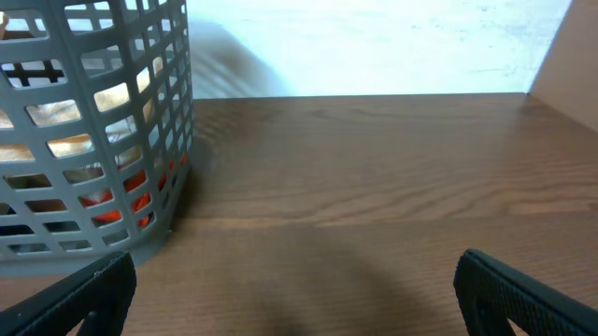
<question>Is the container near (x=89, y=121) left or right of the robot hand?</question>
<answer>Left</answer>
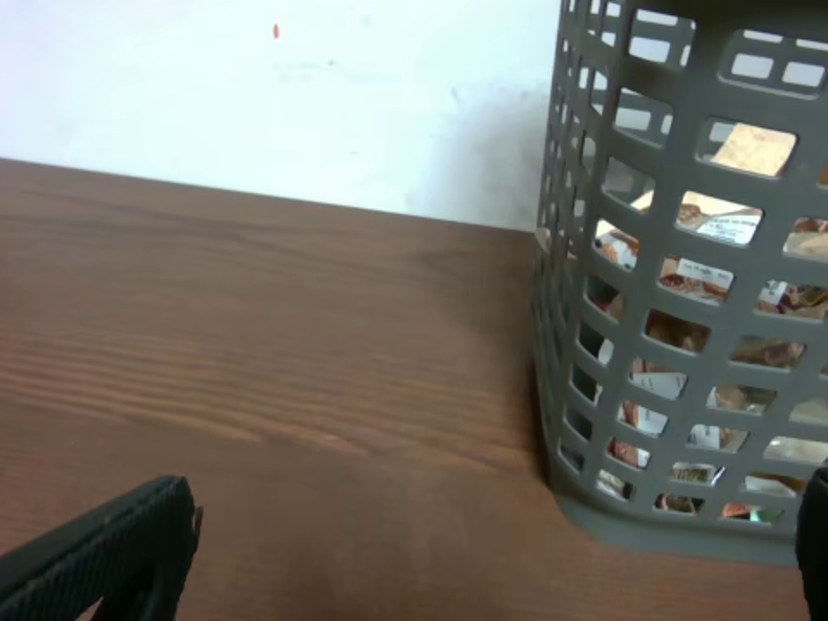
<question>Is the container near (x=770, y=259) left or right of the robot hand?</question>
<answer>Right</answer>
